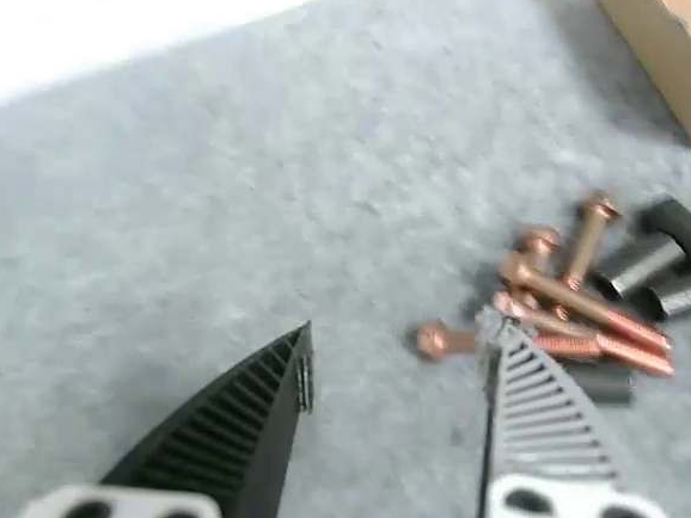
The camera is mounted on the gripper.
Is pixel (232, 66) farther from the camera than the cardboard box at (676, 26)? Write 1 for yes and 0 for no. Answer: 1
